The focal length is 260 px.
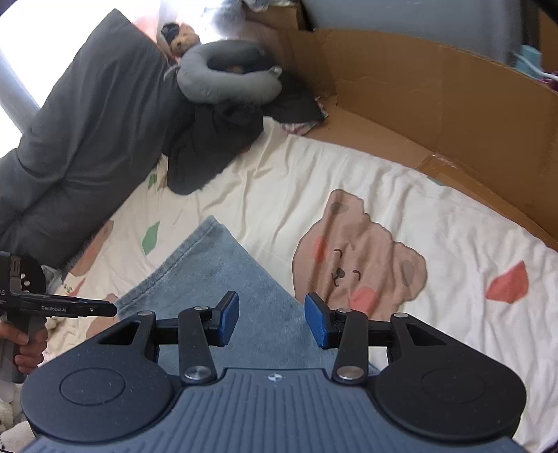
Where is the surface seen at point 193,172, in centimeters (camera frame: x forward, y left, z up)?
(53.1, 17.8, 13.9)

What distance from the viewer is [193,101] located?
55.1 centimetres

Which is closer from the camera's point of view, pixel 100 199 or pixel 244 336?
pixel 244 336

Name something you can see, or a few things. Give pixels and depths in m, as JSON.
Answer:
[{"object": "denim", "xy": [223, 264], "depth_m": 0.333}, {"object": "cream sheet", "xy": [348, 195], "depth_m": 0.396}, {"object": "dark grey duvet", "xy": [80, 138], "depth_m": 0.506}, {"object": "grey neck pillow", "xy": [226, 78], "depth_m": 0.498}]

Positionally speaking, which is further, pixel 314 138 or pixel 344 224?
pixel 314 138

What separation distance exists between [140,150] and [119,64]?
25.4cm

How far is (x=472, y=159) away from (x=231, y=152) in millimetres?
465

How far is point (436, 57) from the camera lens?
268mm

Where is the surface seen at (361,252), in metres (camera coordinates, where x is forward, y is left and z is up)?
(0.338, -0.116, -0.021)

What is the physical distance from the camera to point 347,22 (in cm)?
37.4

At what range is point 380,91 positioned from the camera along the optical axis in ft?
1.45

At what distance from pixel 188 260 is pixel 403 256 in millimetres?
292

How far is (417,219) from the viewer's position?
0.34 metres

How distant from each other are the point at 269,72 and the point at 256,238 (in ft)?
1.49

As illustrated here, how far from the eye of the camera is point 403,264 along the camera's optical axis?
1.013 ft

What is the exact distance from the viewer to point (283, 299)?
282mm

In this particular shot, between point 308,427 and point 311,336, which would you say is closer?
point 308,427

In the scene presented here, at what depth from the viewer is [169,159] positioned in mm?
599
